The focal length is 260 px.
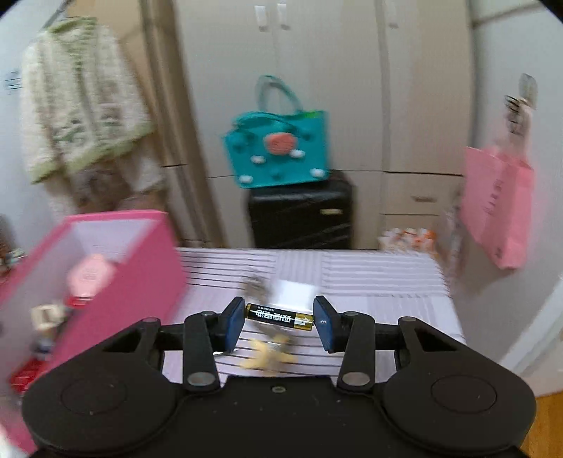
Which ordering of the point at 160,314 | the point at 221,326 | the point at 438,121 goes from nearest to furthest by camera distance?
the point at 221,326 < the point at 160,314 < the point at 438,121

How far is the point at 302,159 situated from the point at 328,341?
2.421 ft

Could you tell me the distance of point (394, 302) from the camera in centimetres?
27.9

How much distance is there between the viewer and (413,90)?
70.3 centimetres

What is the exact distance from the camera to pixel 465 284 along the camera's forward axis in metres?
0.835

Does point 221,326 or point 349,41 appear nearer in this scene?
point 221,326

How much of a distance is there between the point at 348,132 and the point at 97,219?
2.717ft

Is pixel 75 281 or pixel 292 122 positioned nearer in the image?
pixel 75 281

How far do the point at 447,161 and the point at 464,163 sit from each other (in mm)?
81

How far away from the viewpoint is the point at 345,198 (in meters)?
0.784

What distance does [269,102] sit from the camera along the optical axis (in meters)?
0.829

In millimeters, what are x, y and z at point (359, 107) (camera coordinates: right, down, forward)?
(282, -474, 790)

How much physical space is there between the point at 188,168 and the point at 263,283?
40.16 inches

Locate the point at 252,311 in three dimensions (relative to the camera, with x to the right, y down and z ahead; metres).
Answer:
(-0.014, 0.035, 0.136)

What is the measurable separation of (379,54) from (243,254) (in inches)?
31.58

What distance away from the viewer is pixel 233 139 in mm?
749

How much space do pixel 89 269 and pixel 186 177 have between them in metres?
0.969

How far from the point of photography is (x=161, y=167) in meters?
1.174

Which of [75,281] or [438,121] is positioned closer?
[75,281]

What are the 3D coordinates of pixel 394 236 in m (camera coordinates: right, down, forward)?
(0.504, -0.036, 1.066)

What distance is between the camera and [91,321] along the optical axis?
0.172 meters

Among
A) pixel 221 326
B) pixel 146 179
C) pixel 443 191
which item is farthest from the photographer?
pixel 146 179

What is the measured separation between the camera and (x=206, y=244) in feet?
4.692
